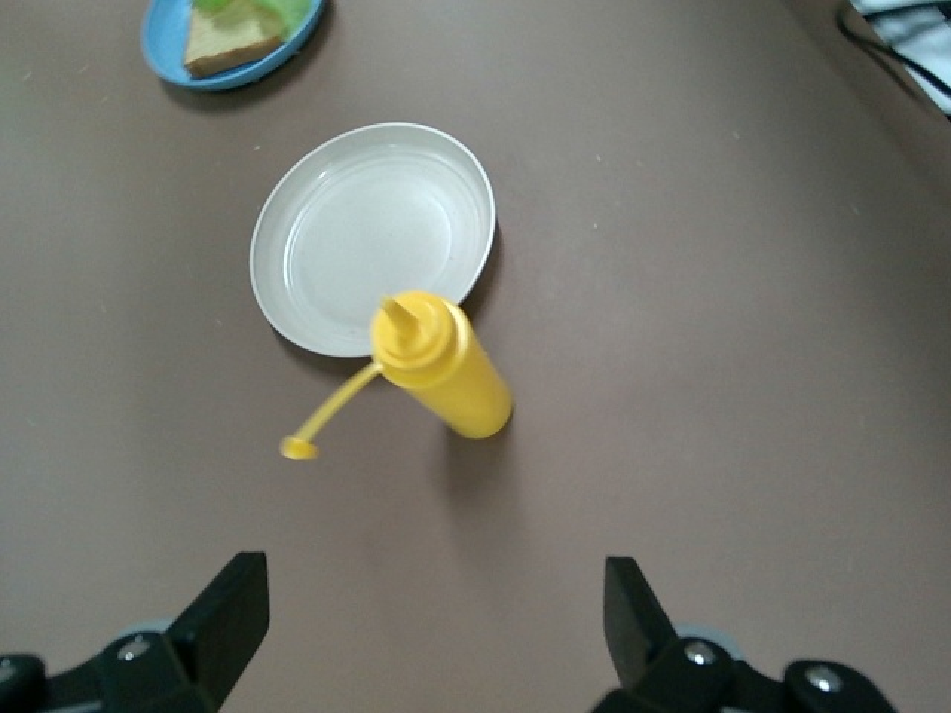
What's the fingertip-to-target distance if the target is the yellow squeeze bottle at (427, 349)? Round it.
approx 11 centimeters
